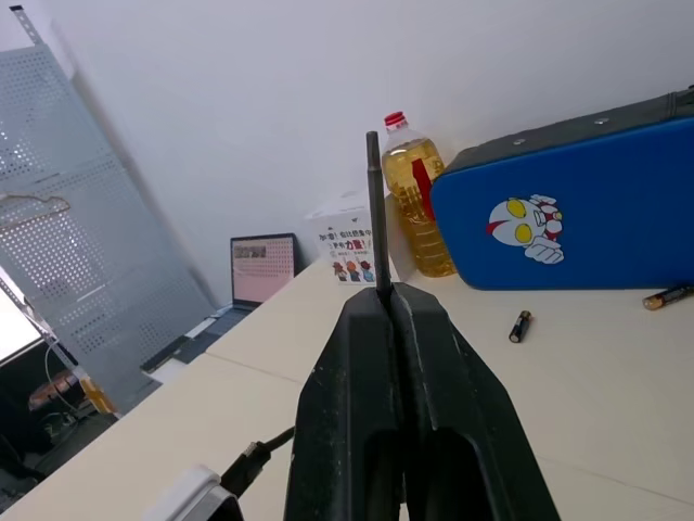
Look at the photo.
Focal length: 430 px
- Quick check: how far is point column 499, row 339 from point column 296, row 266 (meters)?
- About 0.665 meters, straight-line.
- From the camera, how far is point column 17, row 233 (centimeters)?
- Looks like 133.7 centimeters.
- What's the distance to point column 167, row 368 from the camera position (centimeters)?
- 114.8 centimeters.
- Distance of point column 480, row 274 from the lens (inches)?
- That's 23.4 inches.
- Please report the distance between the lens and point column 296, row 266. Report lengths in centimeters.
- Depth: 109.5 centimeters.
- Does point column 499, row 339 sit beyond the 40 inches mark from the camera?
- nope
